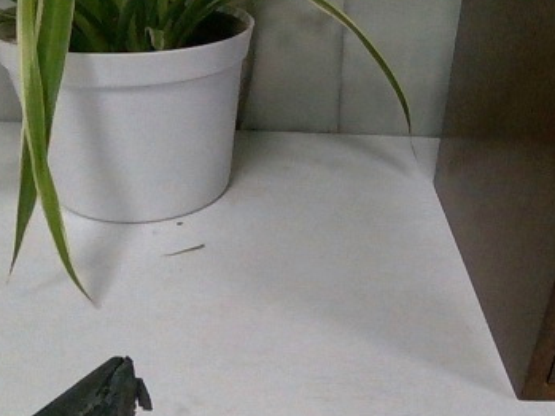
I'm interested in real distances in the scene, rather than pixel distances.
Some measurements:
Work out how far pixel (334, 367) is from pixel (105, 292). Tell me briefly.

As the crow flies, pixel (334, 367) to pixel (105, 292) is 6 inches.

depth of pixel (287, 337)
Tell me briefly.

Judging by eye, pixel (287, 337) is 15 inches from the camera.

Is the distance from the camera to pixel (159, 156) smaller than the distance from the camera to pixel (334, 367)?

nope

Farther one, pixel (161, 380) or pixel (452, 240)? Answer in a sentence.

Given pixel (161, 380) and pixel (452, 240), the farther one from the lens is pixel (452, 240).

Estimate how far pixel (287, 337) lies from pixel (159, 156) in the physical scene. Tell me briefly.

distance from pixel (159, 156) to pixel (287, 337) is roughly 7 inches

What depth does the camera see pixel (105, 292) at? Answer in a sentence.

The estimated depth of pixel (105, 292) from the camera is 16 inches.

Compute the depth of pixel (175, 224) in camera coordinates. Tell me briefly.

The depth of pixel (175, 224) is 19 inches.

